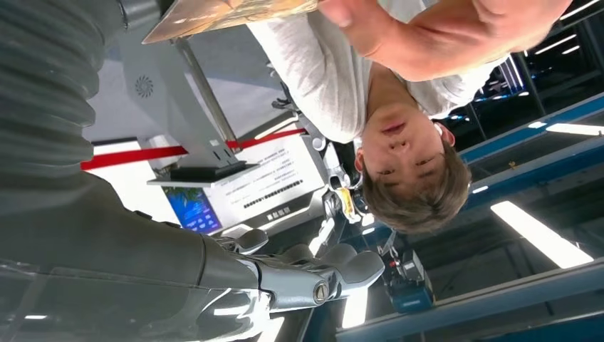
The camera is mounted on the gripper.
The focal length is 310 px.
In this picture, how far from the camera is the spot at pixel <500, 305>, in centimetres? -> 201.3
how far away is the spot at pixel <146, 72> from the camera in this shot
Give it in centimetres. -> 136.2
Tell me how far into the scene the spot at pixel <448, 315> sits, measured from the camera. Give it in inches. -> 83.7
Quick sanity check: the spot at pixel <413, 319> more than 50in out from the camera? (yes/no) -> Yes
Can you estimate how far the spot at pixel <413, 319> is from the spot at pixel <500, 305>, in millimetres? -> 571
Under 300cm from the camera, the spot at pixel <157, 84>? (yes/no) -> Yes
